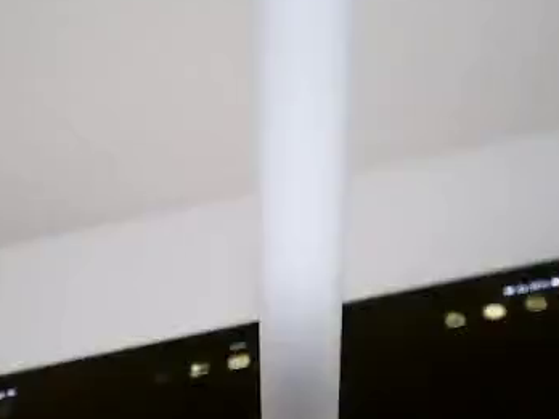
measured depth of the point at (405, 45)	0.232 m
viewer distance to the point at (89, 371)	0.141 m
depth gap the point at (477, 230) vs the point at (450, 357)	0.064 m
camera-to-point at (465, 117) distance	0.246 m
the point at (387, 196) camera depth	0.229 m
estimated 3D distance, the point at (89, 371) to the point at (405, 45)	0.169 m
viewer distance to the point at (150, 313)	0.171 m
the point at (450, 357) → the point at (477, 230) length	0.074 m
